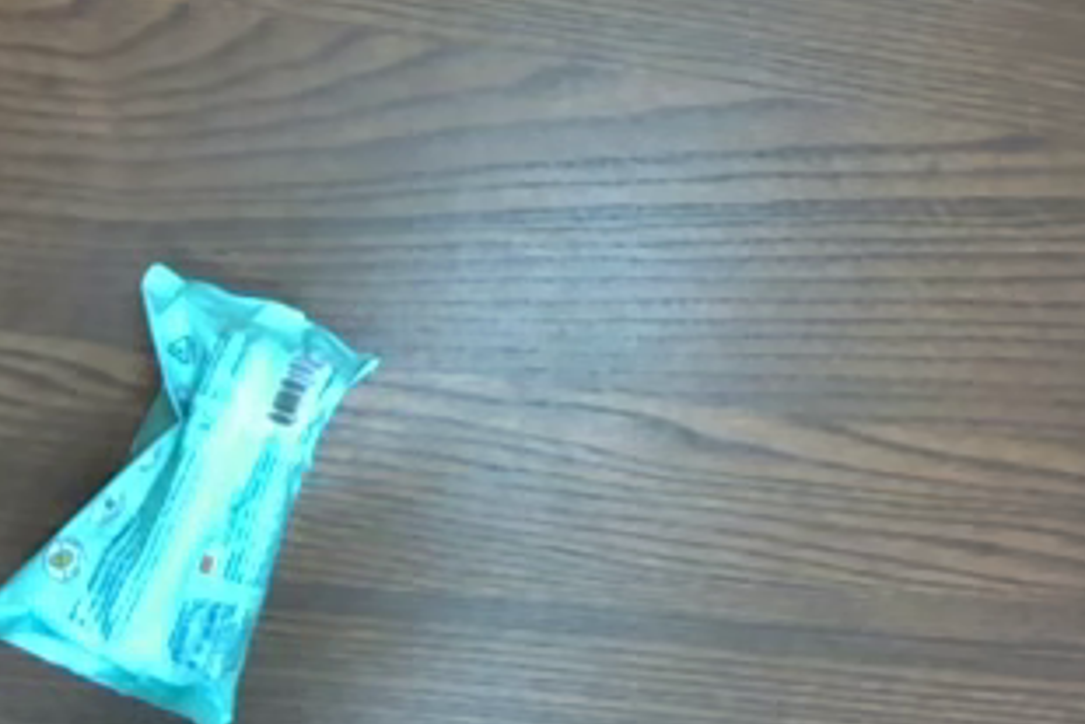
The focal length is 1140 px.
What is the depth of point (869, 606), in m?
0.406
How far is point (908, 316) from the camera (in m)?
0.429
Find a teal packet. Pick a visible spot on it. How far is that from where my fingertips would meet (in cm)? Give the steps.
Where the fingertips would meet: pixel (519, 612), depth ≈ 9.5 cm
Teal packet: pixel (131, 603), depth ≈ 33.5 cm
Forward = object depth - fingertip depth = 33.5 - 9.5 = 24.0 cm
Right of the fingertips ≈ -11.7 cm
Down from the fingertips ≈ 8.3 cm
Total distance = √(forward² + right² + down²) = √(24.0² + (-11.7)² + 8.3²) = 28.0 cm
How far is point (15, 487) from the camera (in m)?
0.367
